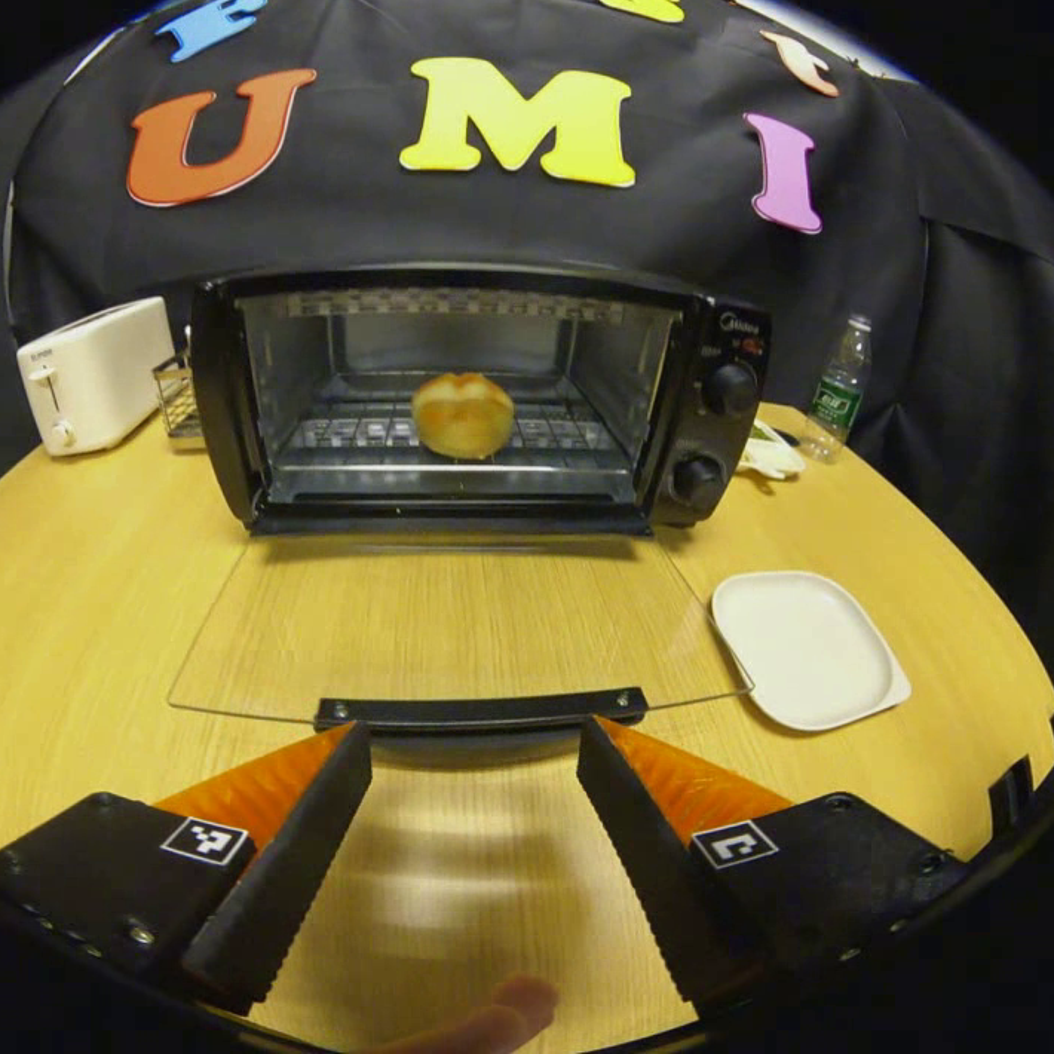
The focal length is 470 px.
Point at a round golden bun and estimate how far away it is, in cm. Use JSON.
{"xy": [462, 414], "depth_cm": 28.4}
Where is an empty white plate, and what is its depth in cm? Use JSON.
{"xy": [808, 667], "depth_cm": 23.1}
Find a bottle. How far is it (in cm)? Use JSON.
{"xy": [839, 388], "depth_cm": 39.6}
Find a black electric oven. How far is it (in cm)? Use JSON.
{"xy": [729, 416], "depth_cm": 25.1}
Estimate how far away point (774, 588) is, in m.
0.29
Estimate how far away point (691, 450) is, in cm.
27.4
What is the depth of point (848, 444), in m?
0.70
